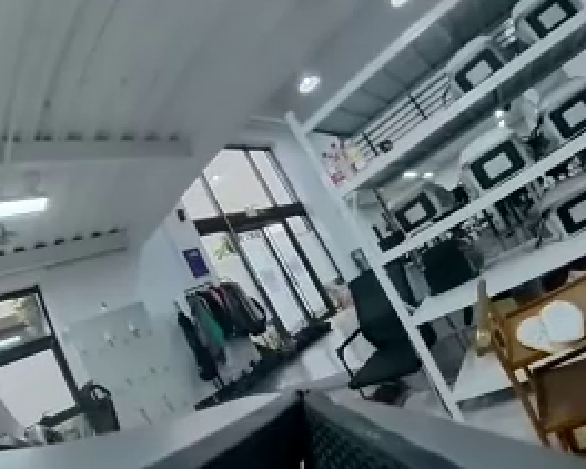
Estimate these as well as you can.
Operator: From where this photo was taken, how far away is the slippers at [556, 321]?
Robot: 0.65 meters
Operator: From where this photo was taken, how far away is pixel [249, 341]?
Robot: 4.81 meters
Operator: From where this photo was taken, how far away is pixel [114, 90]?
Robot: 2.11 meters
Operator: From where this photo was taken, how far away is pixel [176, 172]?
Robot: 3.46 meters
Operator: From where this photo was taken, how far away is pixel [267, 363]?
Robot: 4.57 meters
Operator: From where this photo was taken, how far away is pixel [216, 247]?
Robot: 5.54 meters
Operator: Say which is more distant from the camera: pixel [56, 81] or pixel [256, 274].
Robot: pixel [256, 274]
